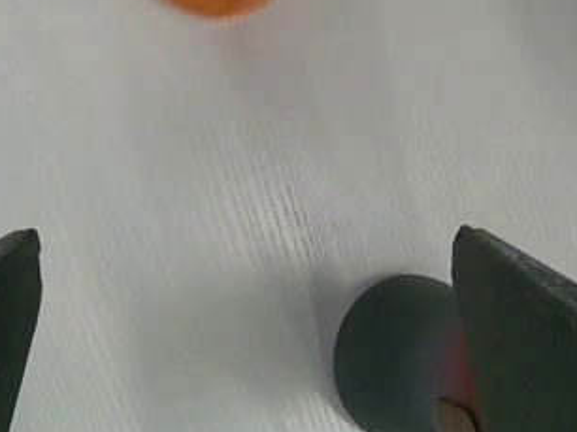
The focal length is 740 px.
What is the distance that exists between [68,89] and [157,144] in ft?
0.163

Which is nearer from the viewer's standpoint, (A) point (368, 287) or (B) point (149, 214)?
(B) point (149, 214)

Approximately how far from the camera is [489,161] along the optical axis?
0.441 metres

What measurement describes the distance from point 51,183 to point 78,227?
0.024m

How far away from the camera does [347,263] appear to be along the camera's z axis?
0.401 metres

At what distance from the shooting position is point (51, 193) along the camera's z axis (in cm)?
33.9

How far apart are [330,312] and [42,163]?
0.167 metres

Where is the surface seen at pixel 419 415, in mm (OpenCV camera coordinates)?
(59, 89, 342)

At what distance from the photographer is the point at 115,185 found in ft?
1.150

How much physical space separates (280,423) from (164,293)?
0.091m

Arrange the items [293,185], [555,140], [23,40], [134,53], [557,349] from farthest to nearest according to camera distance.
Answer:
[555,140] → [293,185] → [134,53] → [23,40] → [557,349]

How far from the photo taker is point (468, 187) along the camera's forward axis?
17.09 inches

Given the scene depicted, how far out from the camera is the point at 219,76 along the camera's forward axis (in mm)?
373

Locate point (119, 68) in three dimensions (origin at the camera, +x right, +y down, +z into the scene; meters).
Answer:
(-0.082, -0.072, 0.352)

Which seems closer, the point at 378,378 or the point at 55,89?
the point at 55,89

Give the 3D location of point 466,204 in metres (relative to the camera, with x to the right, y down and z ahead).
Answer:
(0.103, -0.007, 0.434)

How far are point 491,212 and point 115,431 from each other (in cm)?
24.3

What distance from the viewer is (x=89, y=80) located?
0.346 meters

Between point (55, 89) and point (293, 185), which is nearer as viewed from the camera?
point (55, 89)

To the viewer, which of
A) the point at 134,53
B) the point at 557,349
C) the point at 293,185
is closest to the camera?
the point at 557,349

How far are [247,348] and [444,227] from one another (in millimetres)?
134

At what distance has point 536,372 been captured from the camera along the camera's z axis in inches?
4.33

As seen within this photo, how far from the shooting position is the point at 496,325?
0.126 m
